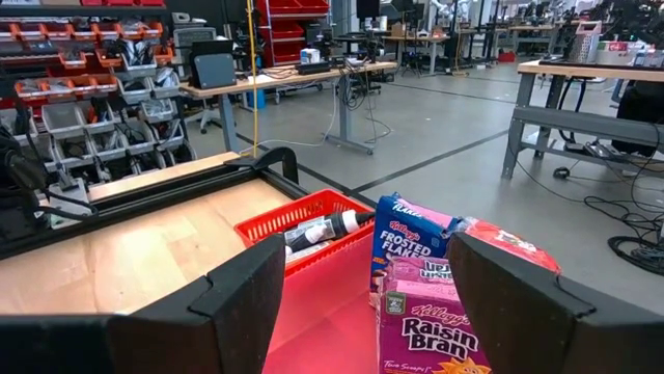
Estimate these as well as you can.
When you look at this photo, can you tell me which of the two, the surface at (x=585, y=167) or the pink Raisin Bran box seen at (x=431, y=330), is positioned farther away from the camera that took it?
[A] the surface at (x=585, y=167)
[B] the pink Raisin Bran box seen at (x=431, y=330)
[A] the surface at (x=585, y=167)
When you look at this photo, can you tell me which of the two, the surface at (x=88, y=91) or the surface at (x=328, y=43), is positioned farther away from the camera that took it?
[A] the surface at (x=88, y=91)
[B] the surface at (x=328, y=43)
[B] the surface at (x=328, y=43)
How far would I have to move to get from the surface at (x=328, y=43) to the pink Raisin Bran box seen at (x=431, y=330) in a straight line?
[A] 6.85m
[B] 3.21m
[B] 3.21m
